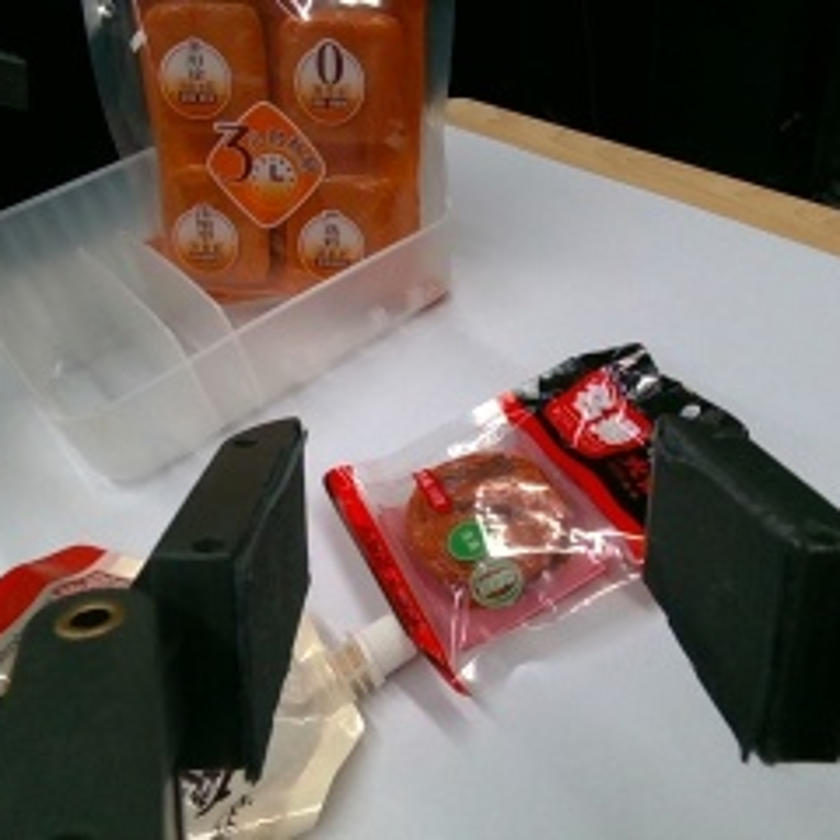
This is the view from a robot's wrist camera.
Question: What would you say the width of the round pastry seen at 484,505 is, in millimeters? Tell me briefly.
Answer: Side to side, the width of the round pastry seen at 484,505 is about 56 mm.

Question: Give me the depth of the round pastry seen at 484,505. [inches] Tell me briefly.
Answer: From the viewpoint of this photo, the round pastry seen at 484,505 is 11.2 in away.

